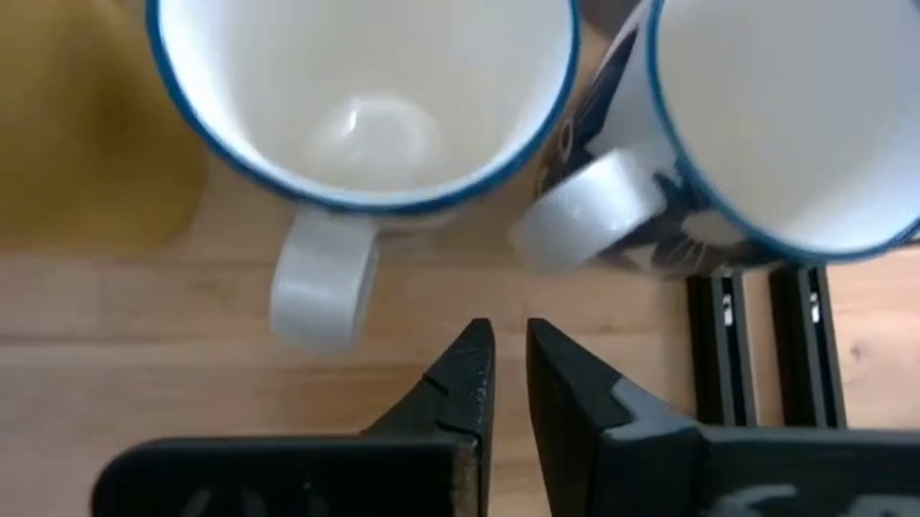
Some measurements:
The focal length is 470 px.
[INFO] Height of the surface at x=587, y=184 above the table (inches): 5.6
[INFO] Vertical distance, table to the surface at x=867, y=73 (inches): 5.7
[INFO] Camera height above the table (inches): 9.2
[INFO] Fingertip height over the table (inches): 5.0
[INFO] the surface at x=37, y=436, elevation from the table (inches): 0.0
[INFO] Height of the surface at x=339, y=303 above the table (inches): 5.5
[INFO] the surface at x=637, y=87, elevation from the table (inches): 5.8
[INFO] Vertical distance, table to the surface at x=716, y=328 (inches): 0.7
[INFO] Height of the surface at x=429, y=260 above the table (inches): 0.0
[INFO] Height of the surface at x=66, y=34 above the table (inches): 5.6
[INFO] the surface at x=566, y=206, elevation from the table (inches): 5.5
